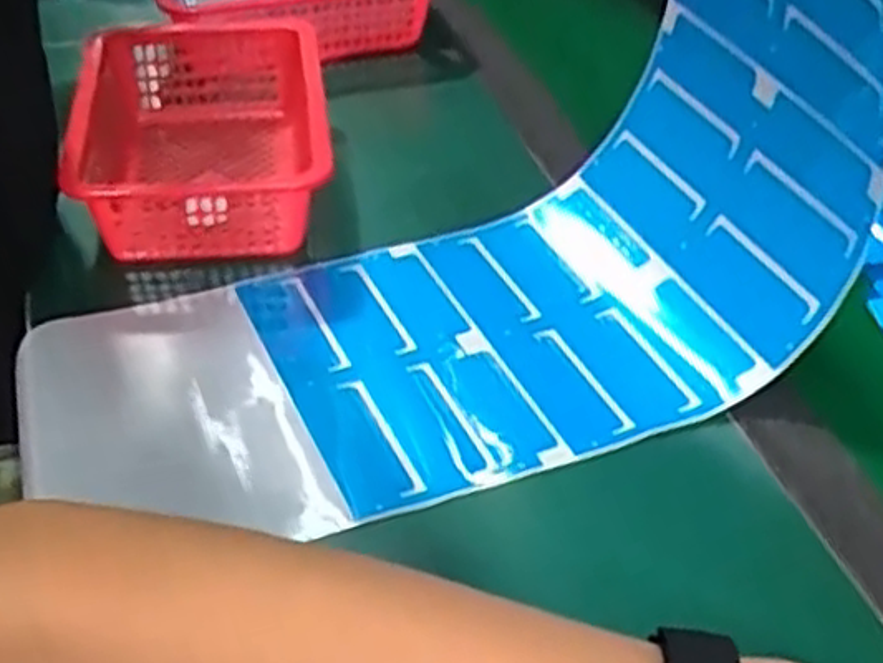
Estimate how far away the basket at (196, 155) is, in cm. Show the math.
Edge pixels: (59, 157), (334, 157)
Physical size ≈ 16.7 cm
Size in the image = 334 - 59 = 275 px
Focal length ≈ 1070 px
Distance = focal length * physical size / size in the image = 1070 * 16.7 / 275 = 65.0 cm
